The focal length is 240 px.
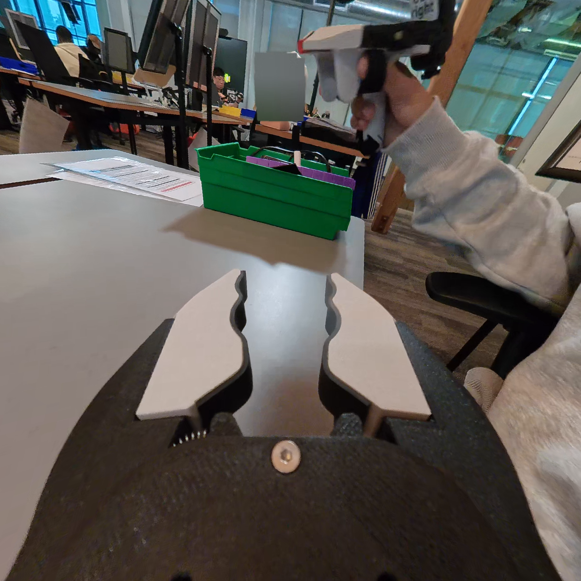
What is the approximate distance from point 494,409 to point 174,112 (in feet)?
9.787

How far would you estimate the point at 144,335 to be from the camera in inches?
8.54

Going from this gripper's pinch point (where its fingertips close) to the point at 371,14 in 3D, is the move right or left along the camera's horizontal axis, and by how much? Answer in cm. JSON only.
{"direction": "right", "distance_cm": 148.7}

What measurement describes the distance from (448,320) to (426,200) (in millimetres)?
1617

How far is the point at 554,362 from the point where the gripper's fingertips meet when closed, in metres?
0.272

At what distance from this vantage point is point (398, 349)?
79 millimetres

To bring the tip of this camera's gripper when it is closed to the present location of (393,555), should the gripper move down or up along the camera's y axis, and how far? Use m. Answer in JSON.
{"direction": "down", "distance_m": 0.051}

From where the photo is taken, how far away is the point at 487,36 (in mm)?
4058

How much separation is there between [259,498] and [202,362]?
4.0 cm

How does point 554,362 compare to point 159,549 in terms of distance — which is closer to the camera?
point 159,549

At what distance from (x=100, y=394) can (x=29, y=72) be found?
5411mm

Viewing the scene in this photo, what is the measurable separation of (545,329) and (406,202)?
4.333m

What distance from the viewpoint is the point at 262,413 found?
0.598ft

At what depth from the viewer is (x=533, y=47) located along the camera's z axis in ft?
12.653

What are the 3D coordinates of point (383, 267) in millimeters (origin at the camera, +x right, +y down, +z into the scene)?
(815, -202, 2128)

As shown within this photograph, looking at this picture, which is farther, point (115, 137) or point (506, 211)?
point (115, 137)

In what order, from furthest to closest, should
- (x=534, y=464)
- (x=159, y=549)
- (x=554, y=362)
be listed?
(x=554, y=362), (x=534, y=464), (x=159, y=549)

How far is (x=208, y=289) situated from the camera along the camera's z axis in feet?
0.357

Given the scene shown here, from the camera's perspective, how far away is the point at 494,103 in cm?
430.8

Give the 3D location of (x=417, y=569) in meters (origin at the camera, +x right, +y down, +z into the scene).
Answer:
(0.019, 0.043, 0.037)

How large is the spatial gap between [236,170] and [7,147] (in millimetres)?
4021

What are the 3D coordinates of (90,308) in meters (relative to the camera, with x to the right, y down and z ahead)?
(-0.188, 0.017, 0.229)

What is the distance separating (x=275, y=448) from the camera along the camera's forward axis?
0.052 m

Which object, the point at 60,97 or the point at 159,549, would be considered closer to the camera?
the point at 159,549

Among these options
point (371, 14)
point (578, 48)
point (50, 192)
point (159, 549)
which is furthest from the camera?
point (371, 14)

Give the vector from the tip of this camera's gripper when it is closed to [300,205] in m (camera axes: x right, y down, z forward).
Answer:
(0.019, -0.145, 0.301)

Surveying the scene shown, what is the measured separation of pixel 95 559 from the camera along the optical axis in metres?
0.038
